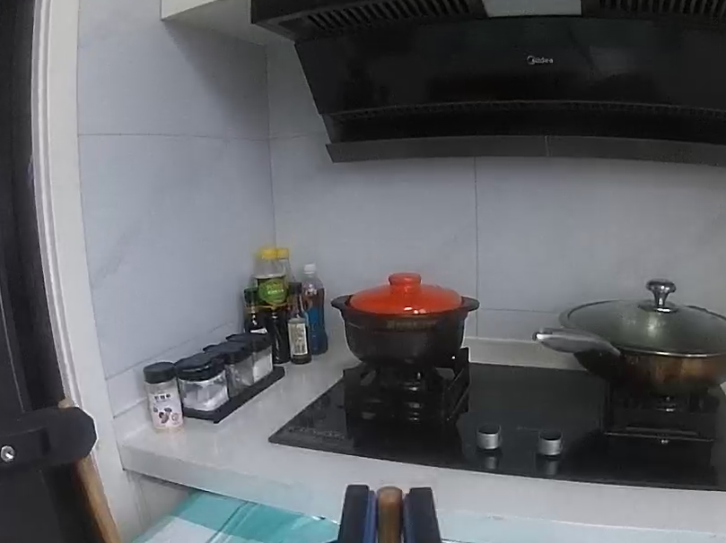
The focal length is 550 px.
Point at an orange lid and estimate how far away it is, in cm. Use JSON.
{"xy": [392, 298], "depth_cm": 88.0}
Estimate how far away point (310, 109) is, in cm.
114.3
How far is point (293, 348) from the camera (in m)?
1.173
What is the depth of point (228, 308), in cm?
110.4
